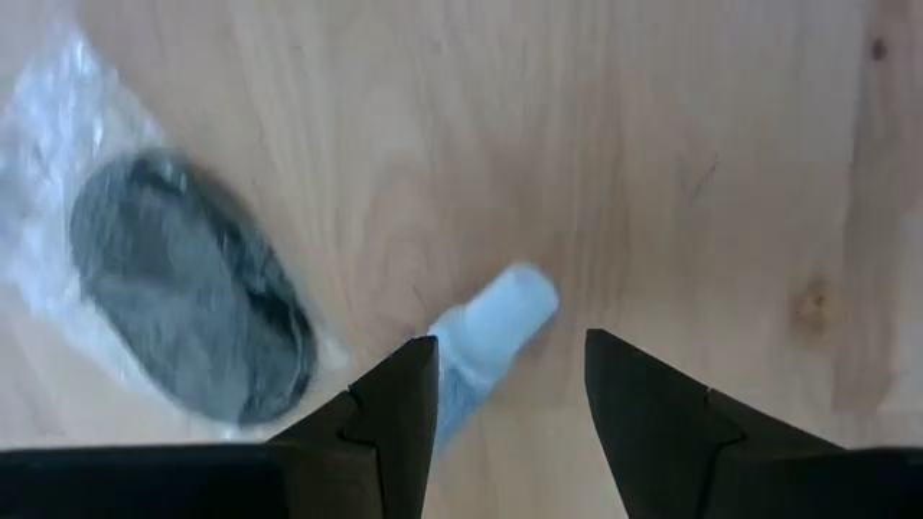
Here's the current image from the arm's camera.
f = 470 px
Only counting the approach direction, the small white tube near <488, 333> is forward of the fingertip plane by sixteen millimetres.
